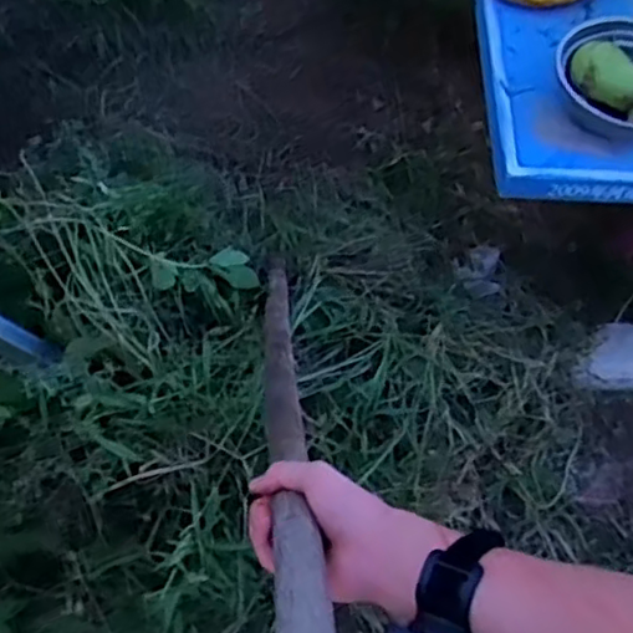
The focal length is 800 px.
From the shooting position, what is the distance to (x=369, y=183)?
5.579 feet

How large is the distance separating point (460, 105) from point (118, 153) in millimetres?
934

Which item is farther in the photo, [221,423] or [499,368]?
[499,368]

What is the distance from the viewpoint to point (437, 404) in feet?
3.895

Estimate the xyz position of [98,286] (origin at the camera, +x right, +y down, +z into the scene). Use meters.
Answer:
(-0.294, -0.040, 1.079)

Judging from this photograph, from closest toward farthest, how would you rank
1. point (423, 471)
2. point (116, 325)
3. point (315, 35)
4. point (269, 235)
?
point (116, 325), point (423, 471), point (269, 235), point (315, 35)

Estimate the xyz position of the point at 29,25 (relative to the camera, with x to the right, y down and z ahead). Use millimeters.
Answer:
(-660, -668, 1818)

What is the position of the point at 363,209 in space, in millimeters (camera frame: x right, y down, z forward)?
(88, -199, 1485)

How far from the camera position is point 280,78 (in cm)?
189.4

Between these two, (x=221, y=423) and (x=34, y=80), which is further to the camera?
(x=34, y=80)

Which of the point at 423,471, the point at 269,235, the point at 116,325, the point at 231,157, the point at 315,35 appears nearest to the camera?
the point at 116,325

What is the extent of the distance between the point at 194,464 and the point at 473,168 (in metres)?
1.001

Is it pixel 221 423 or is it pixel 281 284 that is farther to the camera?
pixel 281 284

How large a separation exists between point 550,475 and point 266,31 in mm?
1216

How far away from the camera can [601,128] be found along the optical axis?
3.628ft

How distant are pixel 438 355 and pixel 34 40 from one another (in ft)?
3.986

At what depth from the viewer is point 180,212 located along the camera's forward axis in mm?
1150

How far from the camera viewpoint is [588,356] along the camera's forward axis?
1.473 m

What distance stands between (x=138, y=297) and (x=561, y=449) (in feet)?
2.588

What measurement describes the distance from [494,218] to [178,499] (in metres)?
0.964

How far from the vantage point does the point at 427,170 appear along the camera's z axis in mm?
1776

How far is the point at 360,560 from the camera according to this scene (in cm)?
53.8

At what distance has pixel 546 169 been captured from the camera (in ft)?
3.677
